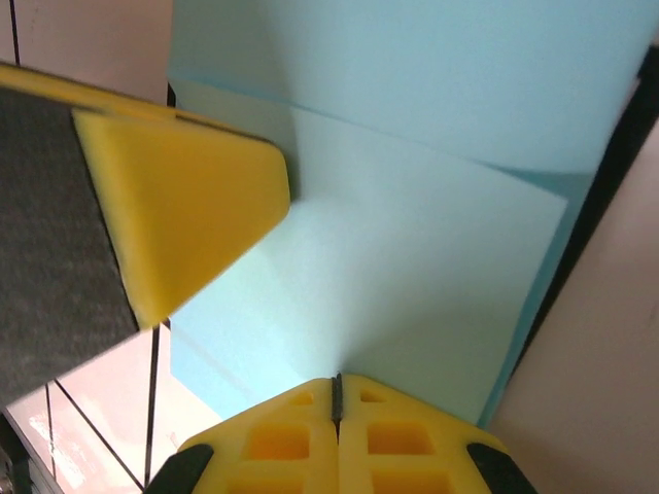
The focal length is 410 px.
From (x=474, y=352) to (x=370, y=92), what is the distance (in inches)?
2.02

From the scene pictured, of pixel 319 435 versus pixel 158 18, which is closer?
pixel 319 435

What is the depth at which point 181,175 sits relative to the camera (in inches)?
2.56

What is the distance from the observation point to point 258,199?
0.264 ft

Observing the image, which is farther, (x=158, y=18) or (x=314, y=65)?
(x=158, y=18)

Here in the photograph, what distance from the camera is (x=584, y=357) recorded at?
63 millimetres

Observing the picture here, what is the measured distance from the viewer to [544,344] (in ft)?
0.218

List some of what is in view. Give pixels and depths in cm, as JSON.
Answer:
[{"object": "paper", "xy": [411, 246], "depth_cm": 7.7}]

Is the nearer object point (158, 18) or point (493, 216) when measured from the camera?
point (493, 216)

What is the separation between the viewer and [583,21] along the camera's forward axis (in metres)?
0.054

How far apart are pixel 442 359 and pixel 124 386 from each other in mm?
145

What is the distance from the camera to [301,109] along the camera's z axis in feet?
0.276

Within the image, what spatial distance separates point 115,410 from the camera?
180 millimetres

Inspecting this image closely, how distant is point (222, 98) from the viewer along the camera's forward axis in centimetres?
9.6

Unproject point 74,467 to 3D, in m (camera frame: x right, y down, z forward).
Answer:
(-0.151, 0.128, 0.239)

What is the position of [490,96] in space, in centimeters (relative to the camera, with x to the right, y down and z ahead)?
(2.5, -2.4, 6.3)

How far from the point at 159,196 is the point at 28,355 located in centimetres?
3.3

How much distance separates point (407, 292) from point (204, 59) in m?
0.073
